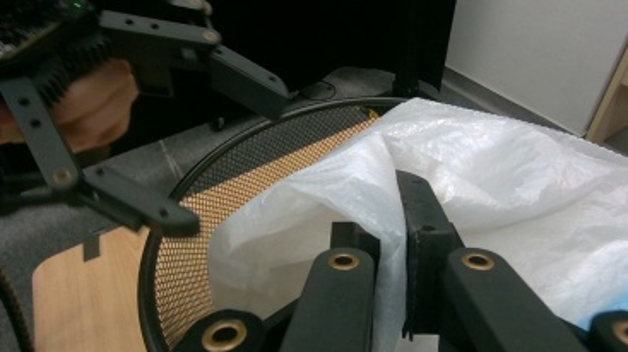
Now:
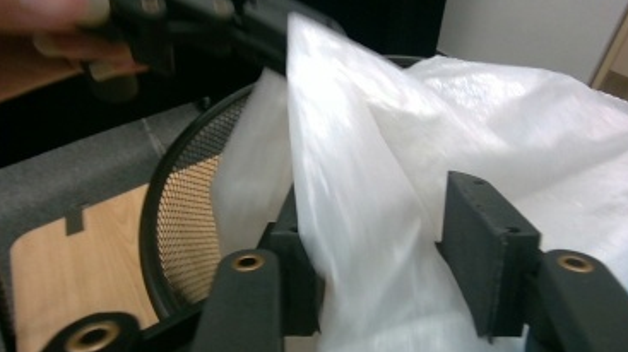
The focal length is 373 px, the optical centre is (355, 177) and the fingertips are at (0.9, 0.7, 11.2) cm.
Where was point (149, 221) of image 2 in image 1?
[148, 268]
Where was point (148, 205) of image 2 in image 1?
[147, 253]
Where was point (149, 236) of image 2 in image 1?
[148, 283]
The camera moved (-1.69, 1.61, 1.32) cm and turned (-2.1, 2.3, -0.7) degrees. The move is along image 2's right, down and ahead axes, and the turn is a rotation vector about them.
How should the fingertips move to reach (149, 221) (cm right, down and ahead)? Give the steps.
Match in image 1: (148, 268)
Lens distortion: small
With the camera's turn undone = (148, 268) rotated by (2.1, -2.3, 0.7) degrees = (129, 253)
Disparity in y = 253 − 221 = 32 px
Pixels from centre = 253 − 177 = 76 px
Depth = (focal length × move down − pixels from centre × move ahead) ÷ disparity = (373 × 1.61 − 76 × 1.32) ÷ 32 = (600.53 − 100.32) ÷ 32 = 500.21 ÷ 32 = 15.6 cm
Right of the camera = (x − centre x) × depth ÷ focal length = (149 − 355) × 15.6 ÷ 373 = -8.6 cm
Down from the camera = (y − centre y) × depth ÷ focal length = (221 − 177) × 15.6 ÷ 373 = 1.8 cm
From the fingertips = (right, down, depth) − fingertips = (-8.6, 1.8, 15.6) − (0.9, 0.7, 11.2) = (-9.5, 1.1, 4.4) cm
Would the fingertips close on that exact spot? no
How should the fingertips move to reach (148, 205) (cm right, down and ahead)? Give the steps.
Match in image 1: (147, 253)
Lens distortion: small
With the camera's turn undone = (147, 253) rotated by (2.1, -2.3, 0.7) degrees = (128, 238)
Disparity in y = 238 − 205 = 33 px
Pixels from centre = 238 − 177 = 61 px
Depth = (focal length × move down − pixels from centre × move ahead) ÷ disparity = (373 × 1.61 − 61 × 1.32) ÷ 33 = (600.53 − 80.52) ÷ 33 = 520.01 ÷ 33 = 15.8 cm
Right of the camera = (x − centre x) × depth ÷ focal length = (148 − 355) × 15.8 ÷ 373 = -8.8 cm
Down from the camera = (y − centre y) × depth ÷ focal length = (205 − 177) × 15.8 ÷ 373 = 1.2 cm
From the fingertips = (right, down, depth) − fingertips = (-8.8, 1.2, 15.8) − (0.9, 0.7, 11.2) = (-9.7, 0.5, 4.6) cm
Would the fingertips close on that exact spot? no
